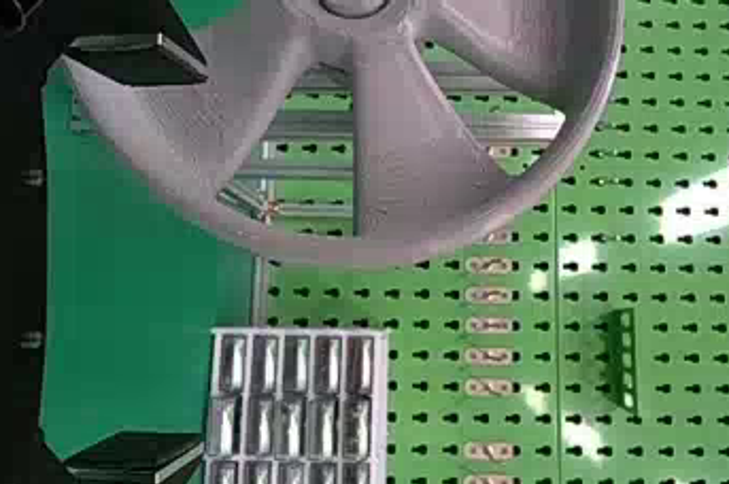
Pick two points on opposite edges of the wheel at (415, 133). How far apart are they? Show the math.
True size ≈ 23.7 cm
Edges: (100, 133), (589, 133)
Size in pixels = 589 - 100 = 489 px
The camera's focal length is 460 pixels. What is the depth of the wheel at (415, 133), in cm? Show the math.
Distance from the camera = focal length * true size / size in pixels = 460 * 23.7 / 489 = 22.3 cm
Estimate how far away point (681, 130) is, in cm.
81.8
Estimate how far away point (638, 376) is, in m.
0.69
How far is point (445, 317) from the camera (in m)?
0.76
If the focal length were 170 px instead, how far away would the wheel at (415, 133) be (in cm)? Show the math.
Distance from the camera = focal length * true size / size in pixels = 170 * 23.7 / 489 = 8.2 cm
